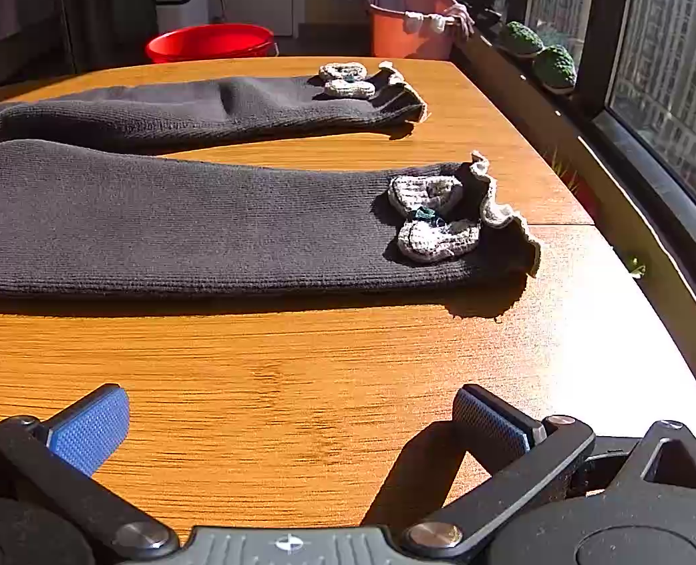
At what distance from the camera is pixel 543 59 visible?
4.343ft

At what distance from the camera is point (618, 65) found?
1.092 m

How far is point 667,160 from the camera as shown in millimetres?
957

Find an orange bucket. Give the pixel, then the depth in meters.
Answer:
(408, 18), 1.708 meters

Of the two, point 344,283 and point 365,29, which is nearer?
point 344,283

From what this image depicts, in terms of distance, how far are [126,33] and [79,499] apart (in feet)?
7.312

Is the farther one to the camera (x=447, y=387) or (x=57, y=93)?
(x=57, y=93)

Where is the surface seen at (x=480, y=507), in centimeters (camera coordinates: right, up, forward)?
(2.0, -3.2, 6.6)

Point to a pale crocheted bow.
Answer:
(431, 218)

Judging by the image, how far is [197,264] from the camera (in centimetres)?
19.0

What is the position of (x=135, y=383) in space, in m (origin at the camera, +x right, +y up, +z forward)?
(-0.071, -0.034, 0.155)

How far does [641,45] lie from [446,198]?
116.8cm

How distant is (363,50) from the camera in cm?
208.2

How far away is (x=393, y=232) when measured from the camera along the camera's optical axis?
21.8 cm

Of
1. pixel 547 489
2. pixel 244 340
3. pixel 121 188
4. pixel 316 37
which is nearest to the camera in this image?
pixel 547 489

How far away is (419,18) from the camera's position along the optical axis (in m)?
1.701

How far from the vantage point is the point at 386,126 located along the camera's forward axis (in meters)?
0.313

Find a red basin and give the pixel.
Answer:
[211,45]

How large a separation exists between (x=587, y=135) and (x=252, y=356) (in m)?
1.232

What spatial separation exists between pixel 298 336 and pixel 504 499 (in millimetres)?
118
